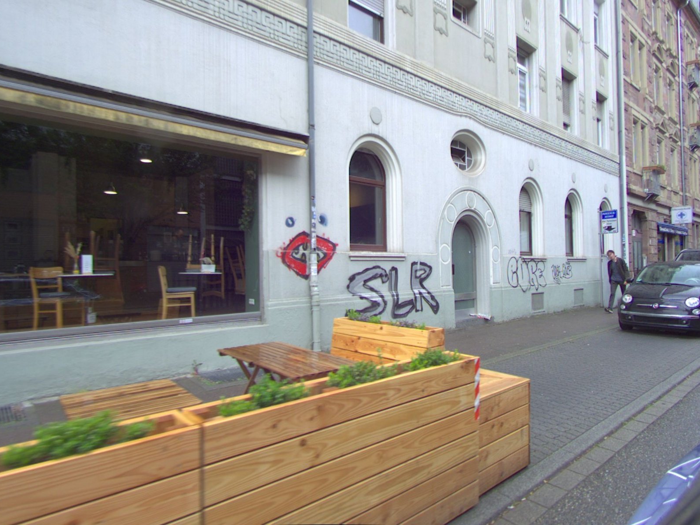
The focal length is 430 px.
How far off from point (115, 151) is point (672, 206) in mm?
24470

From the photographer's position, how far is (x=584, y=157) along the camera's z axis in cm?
1450

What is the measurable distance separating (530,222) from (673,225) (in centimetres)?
1298

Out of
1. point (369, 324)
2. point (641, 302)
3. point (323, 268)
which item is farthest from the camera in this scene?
point (641, 302)

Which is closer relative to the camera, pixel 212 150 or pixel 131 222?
pixel 212 150

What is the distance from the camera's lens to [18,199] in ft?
31.3

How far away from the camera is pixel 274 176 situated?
657 cm

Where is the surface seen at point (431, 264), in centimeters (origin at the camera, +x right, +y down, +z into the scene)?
(167, 5, 901)

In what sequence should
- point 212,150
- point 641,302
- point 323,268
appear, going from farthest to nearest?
point 641,302
point 323,268
point 212,150

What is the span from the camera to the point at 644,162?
1932 cm

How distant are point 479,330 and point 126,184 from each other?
9.38 meters

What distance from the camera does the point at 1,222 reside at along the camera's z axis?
30.6 feet

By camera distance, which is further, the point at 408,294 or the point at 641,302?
the point at 641,302

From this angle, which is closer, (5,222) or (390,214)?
(390,214)

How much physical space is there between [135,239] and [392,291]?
7.16 metres

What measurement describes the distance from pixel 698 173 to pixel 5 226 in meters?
32.9

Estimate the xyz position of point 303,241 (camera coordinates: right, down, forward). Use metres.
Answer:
(-0.75, -0.32, 6.94)

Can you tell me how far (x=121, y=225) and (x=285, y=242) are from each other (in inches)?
263

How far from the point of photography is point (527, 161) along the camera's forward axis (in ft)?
39.6

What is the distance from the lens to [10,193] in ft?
31.0

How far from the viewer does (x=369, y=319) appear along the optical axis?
774 centimetres

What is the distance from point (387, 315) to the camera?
806 centimetres

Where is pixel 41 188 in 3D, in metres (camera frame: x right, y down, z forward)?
(-6.00, -1.38, 8.19)
